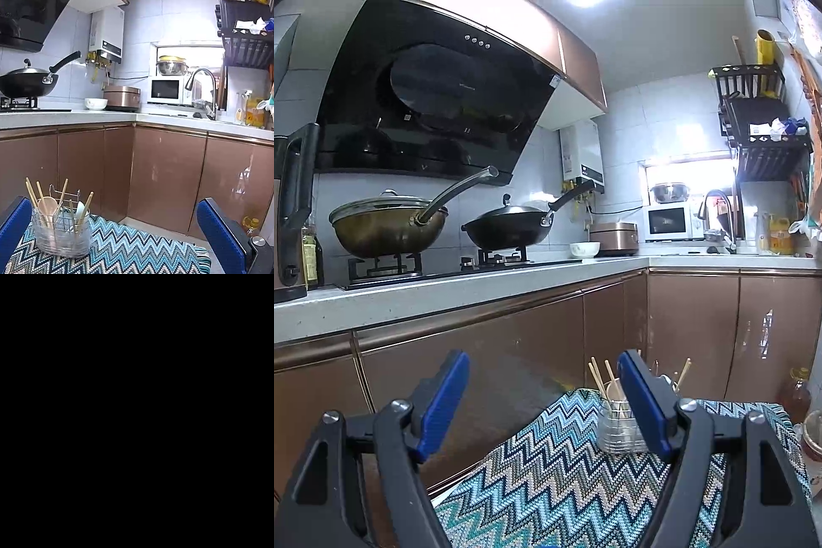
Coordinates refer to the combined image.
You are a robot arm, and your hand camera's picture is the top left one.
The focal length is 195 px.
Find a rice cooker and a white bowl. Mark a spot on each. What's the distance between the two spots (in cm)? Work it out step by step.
Rice cooker: pixel (122, 97), depth ≈ 154.0 cm
White bowl: pixel (96, 103), depth ≈ 144.0 cm
Gap in the image plane ≈ 21.4 cm
Depth gap = 154.0 - 144.0 = 10.0 cm
Distance = √(gap in the image plane² + depth gap²) = √(21.4² + 10.0²) = 23.6 cm
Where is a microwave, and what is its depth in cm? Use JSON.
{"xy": [168, 89], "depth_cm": 157.3}
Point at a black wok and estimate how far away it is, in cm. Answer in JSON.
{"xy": [26, 81], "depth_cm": 75.4}
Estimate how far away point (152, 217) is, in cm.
121.0
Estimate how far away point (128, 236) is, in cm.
53.8
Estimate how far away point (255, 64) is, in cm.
108.6
